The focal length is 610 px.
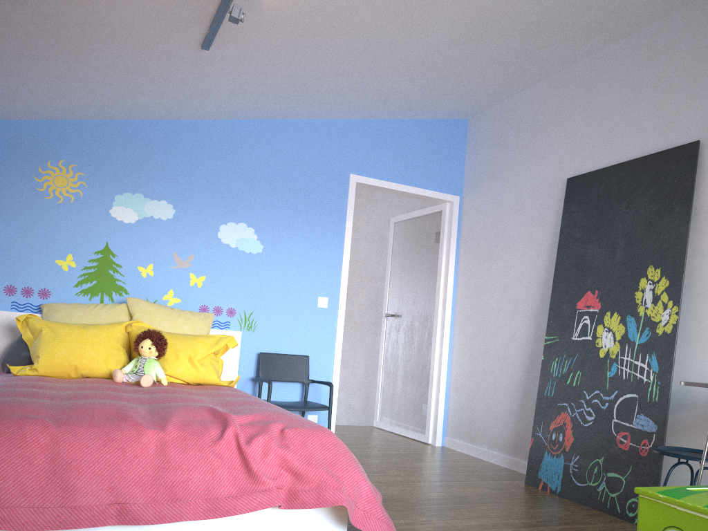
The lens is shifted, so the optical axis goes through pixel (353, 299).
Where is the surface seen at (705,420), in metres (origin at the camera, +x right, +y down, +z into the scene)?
(1.76, 0.61, 3.06)

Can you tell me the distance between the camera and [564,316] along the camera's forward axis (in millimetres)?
3859

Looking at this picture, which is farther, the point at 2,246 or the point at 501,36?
the point at 2,246

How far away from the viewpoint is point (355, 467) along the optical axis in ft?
7.99

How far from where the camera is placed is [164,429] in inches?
88.1

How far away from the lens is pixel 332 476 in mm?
2297

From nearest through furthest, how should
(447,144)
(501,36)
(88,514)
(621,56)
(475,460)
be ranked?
(88,514) → (501,36) → (621,56) → (475,460) → (447,144)

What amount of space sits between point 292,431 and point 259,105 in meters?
2.63

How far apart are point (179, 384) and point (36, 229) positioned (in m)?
1.47

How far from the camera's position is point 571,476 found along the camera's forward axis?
354 cm

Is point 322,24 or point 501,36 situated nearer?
point 322,24

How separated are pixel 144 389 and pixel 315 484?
4.14 ft

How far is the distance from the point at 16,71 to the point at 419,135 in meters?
3.03

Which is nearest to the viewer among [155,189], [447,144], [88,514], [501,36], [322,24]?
[88,514]

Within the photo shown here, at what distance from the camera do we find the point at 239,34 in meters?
3.07

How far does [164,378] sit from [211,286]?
1.12 m

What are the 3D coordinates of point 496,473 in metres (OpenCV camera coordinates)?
(0.97, 1.18, 4.15)

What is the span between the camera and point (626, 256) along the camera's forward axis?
351 cm

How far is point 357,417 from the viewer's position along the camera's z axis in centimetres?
673

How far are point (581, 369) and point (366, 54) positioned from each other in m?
2.24

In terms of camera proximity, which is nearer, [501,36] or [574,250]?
[501,36]

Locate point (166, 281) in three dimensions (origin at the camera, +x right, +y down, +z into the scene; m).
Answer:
(-1.30, -0.13, 4.26)

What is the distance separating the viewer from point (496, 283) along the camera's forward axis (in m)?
4.73
